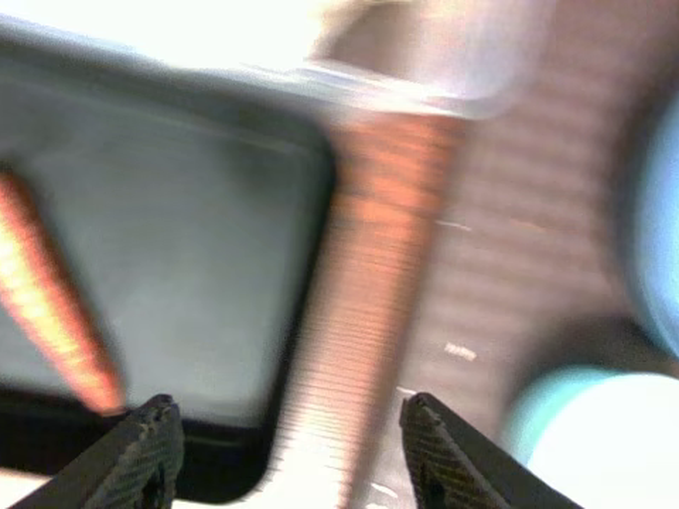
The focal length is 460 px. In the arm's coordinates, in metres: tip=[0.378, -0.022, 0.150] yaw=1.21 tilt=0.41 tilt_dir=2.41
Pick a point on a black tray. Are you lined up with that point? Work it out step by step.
Black tray: at (178, 171)
Spot straight below the gripper: (242, 295)
Offset right in the image ≈ -0.032 m
Offset up in the image ≈ 0.065 m
Image right, in the arm's axes = (cos(yaw), sin(yaw)) = (cos(1.21), sin(1.21)) = (0.353, 0.936)
Image up, in the arm's axes = (-sin(yaw), cos(yaw)) = (-0.936, 0.353)
Move = offset right × image right + offset up × image up = -0.032 × (0.353, 0.936) + 0.065 × (-0.936, 0.353) = (-0.072, -0.007) m
Target = tip + move = (0.378, -0.022) + (-0.072, -0.007) = (0.306, -0.029) m
Length of the move = √((-0.072)² + (-0.007)²) = 0.072 m
Lined up (within 0.02 m)? 0.072 ≥ 0.02, so no
